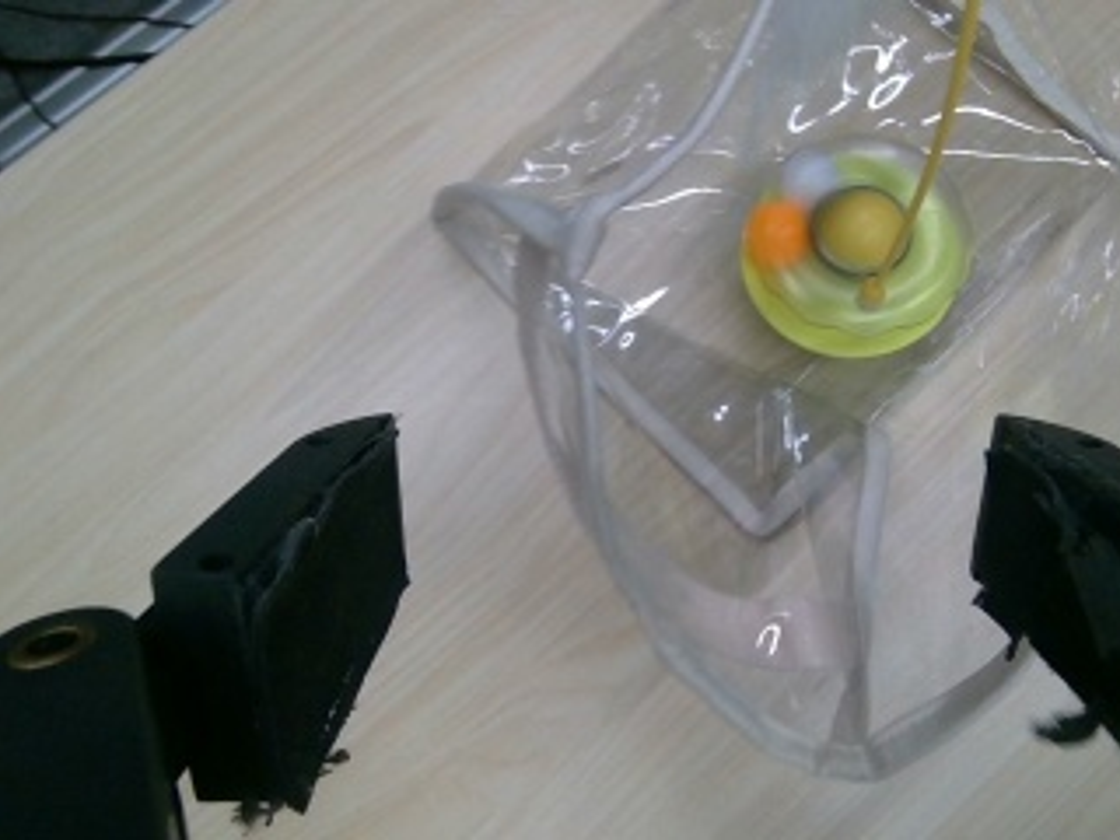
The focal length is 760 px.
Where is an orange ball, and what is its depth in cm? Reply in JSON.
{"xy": [778, 232], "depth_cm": 30.3}
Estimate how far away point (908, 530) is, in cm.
32.6
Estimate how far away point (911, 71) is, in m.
0.36
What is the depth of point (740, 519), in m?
0.32
